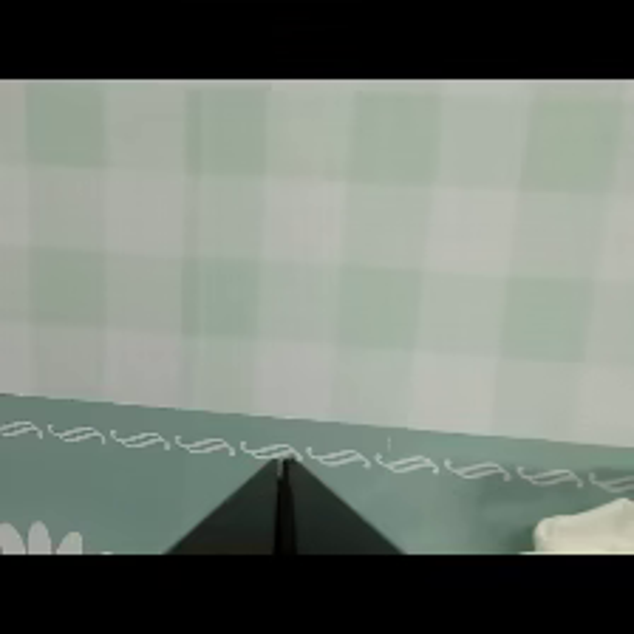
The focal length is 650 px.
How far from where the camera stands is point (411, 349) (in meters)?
0.330

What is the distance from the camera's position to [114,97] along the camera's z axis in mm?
323

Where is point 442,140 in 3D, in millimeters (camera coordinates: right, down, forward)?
(80, -102, 311)

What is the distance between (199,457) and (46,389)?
0.300ft

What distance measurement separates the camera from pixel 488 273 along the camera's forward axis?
319 millimetres

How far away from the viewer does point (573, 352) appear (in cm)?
32.2

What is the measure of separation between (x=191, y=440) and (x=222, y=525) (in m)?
0.210

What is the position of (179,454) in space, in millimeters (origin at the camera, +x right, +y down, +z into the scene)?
(-52, 56, 354)

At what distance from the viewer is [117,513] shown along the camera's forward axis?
0.364m

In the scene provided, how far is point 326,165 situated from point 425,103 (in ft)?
0.179

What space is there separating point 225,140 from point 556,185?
16.1 cm

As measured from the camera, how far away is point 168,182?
1.071 ft

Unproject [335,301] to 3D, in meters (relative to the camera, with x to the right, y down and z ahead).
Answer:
(0.031, -0.026, 0.329)

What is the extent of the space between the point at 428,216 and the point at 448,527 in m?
0.163

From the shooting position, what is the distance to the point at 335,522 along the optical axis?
14.7 centimetres

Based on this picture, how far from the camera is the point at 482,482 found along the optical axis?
1.112 feet

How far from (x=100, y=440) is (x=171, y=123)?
0.564ft

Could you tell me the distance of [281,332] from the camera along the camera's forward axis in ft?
1.100
